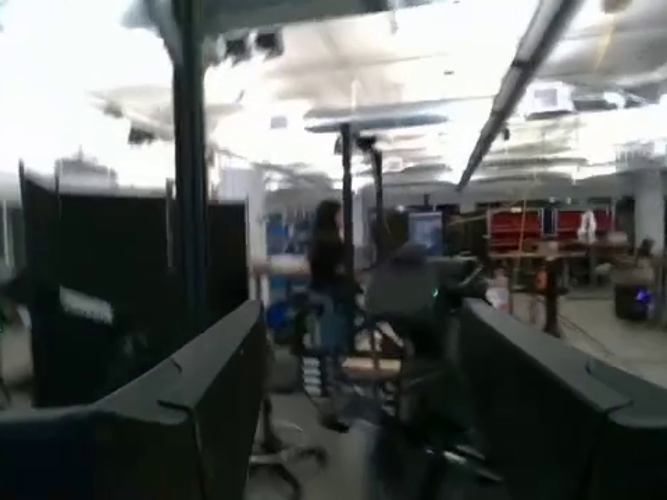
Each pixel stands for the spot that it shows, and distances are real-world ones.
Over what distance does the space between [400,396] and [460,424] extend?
0.181 feet

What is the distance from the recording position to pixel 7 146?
3141 millimetres

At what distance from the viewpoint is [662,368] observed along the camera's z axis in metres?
3.91

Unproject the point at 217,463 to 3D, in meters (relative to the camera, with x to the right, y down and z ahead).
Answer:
(-0.018, 0.033, 0.070)

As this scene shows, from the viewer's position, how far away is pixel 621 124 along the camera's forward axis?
15.460ft

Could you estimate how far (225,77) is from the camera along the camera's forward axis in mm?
3725

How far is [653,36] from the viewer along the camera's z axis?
3558mm

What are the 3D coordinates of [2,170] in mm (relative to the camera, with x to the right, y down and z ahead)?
(-2408, -580, 3137)

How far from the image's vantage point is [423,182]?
492.8 centimetres

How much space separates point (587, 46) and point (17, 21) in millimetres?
4081

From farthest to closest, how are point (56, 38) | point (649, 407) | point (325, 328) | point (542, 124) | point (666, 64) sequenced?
point (542, 124) > point (666, 64) > point (56, 38) > point (325, 328) > point (649, 407)

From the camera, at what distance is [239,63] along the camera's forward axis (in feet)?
11.40

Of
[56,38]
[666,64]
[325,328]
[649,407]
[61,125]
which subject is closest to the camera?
[649,407]

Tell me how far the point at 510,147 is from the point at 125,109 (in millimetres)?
3822

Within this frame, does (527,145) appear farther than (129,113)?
Yes

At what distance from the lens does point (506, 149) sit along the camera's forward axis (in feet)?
16.05

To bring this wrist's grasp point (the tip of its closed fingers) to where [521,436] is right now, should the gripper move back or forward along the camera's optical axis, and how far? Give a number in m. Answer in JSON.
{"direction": "back", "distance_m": 0.030}

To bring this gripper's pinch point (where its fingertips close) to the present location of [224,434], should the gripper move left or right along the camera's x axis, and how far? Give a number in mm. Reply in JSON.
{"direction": "left", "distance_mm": 23}

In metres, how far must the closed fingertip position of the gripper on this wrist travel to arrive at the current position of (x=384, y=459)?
0.31

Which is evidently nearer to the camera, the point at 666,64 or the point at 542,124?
the point at 666,64

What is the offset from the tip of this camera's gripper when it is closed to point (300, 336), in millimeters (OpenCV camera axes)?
(-156, 376, 1938)

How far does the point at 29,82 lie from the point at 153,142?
1.00 m

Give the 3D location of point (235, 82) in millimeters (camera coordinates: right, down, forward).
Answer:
(-855, -1458, 3873)

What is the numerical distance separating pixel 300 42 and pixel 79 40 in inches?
58.80

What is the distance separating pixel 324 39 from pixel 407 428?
11.058 ft

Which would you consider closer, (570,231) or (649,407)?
(649,407)

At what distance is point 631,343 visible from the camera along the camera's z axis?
4.56 m
